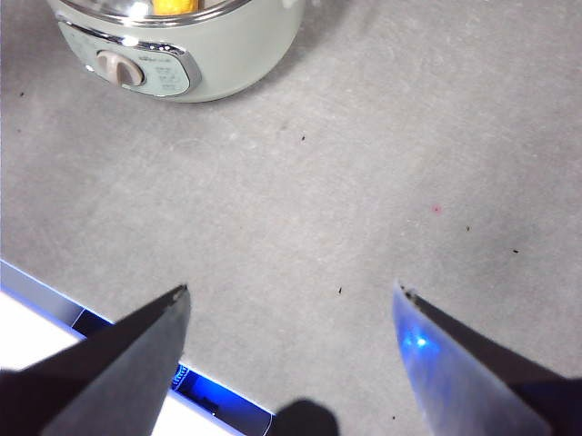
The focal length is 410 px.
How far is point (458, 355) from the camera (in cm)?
9.3
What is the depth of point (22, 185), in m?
0.414
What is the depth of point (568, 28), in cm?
48.8
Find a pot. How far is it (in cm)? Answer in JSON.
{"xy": [226, 55], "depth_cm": 36.1}
